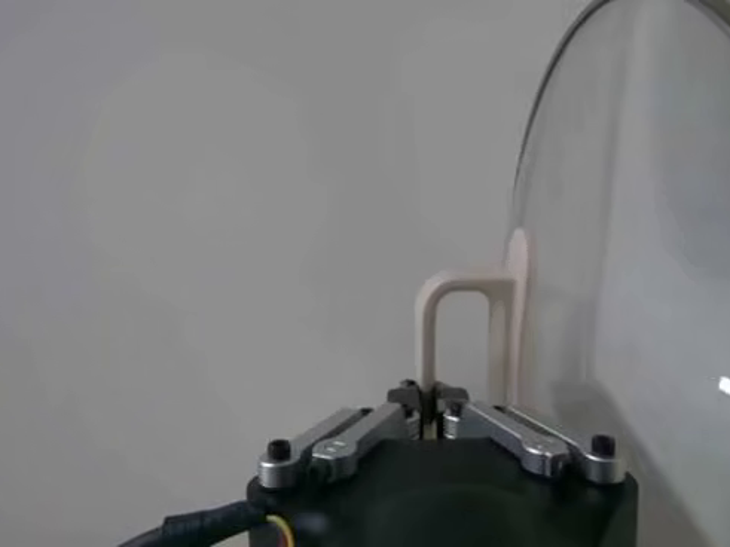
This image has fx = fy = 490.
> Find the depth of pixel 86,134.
About 60.6 cm.
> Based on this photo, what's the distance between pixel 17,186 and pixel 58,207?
About 5.4 cm.
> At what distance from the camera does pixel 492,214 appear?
About 58.2 cm.
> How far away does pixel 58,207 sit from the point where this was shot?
About 61.6 cm.
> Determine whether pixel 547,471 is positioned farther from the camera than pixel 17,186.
Nope.
